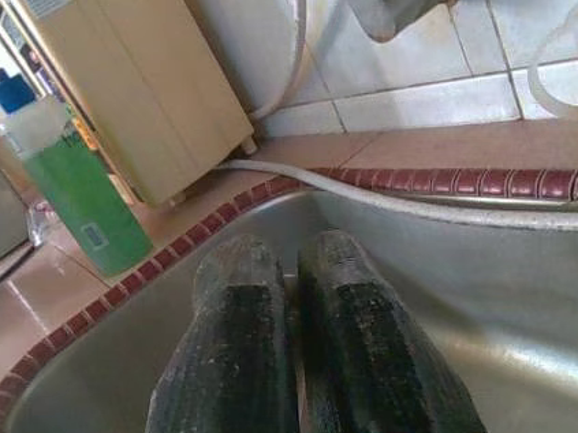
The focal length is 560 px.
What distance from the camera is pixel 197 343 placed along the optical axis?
65 mm

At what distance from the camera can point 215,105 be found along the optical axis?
1.894ft

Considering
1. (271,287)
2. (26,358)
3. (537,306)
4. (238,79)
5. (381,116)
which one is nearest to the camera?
(271,287)

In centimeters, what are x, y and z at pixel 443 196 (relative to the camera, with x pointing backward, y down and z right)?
(-36.2, -1.3, 9.8)

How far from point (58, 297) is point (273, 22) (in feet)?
1.095

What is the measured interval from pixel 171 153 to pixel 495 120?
303 mm

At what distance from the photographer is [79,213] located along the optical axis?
478mm

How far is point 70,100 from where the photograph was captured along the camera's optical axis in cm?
50.4

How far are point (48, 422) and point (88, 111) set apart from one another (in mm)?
277

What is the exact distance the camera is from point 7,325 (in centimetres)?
50.9

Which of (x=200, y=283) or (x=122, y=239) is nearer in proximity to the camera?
(x=200, y=283)

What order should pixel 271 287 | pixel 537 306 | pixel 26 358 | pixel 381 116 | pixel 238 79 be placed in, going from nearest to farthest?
pixel 271 287, pixel 537 306, pixel 26 358, pixel 381 116, pixel 238 79

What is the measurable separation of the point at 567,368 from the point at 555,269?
0.082 m

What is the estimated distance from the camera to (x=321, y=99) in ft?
1.757

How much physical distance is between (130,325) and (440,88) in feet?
1.053

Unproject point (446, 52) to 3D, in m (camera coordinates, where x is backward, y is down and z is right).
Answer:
(-0.402, -0.116, 0.111)

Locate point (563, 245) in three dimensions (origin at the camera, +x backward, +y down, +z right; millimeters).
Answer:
(-291, 15, 139)

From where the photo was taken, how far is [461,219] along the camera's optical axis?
331mm

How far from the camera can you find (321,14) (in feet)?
1.544

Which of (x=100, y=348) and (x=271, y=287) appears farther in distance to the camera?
(x=100, y=348)

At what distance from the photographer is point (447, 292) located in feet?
1.324

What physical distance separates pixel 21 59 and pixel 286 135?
298 millimetres
